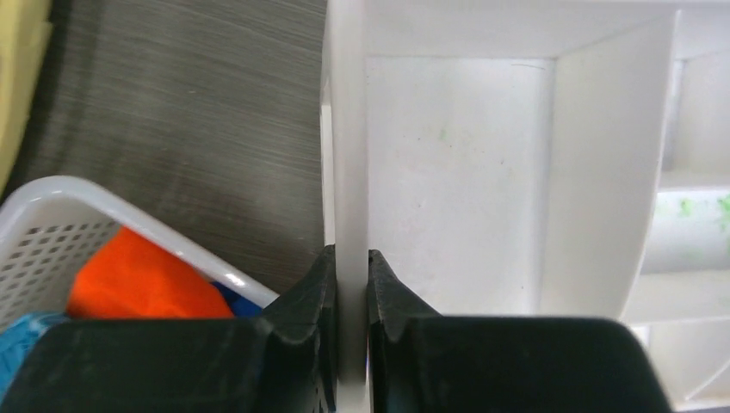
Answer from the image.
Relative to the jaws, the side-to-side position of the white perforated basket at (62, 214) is 20.2 centimetres left.
